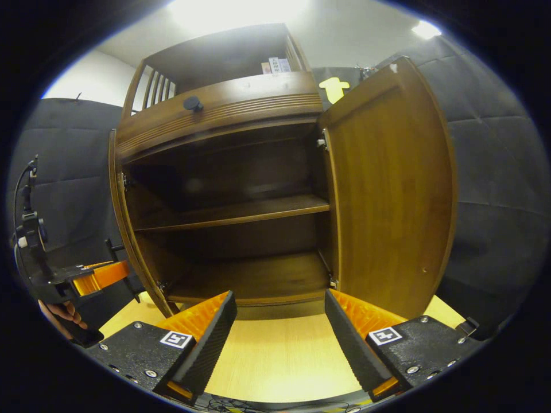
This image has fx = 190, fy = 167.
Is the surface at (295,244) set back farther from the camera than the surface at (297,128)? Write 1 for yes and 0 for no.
1
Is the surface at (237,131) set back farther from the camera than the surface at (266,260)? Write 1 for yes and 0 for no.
0
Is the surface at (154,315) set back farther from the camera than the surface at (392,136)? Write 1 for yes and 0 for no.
1
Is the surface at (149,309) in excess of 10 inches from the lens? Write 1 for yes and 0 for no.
1
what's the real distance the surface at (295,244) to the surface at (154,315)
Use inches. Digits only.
25.7
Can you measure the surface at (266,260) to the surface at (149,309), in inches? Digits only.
21.4
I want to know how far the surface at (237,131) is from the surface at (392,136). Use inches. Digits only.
12.0
